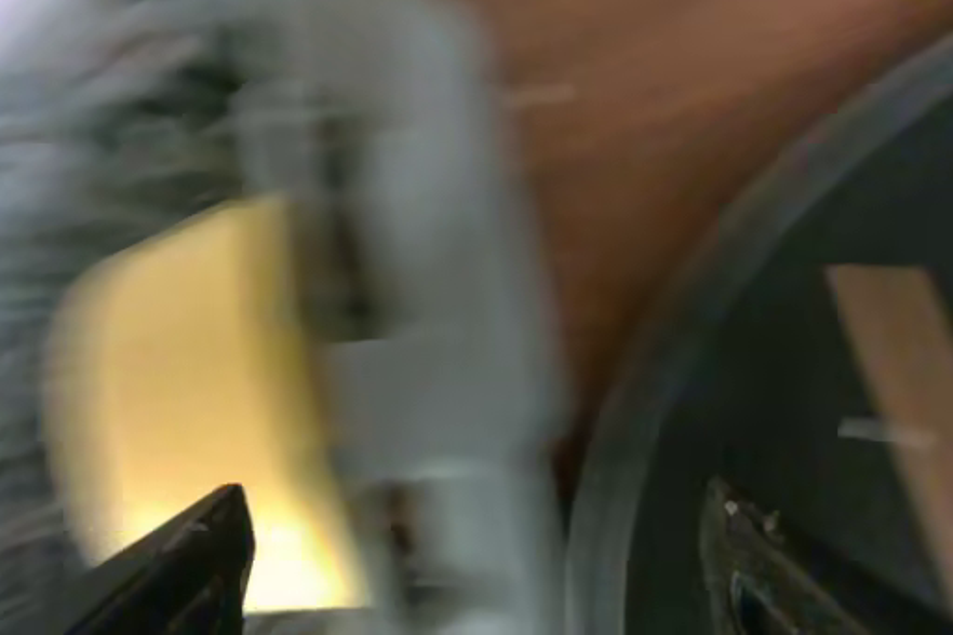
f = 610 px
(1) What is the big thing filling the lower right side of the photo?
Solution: It is a dark, round object with a grey rim, perhaps a plate or a pan.
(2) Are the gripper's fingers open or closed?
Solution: Open
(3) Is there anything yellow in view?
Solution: Yes, there is a yellow object in view.
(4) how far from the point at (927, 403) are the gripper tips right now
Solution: approximately 13.1 cm
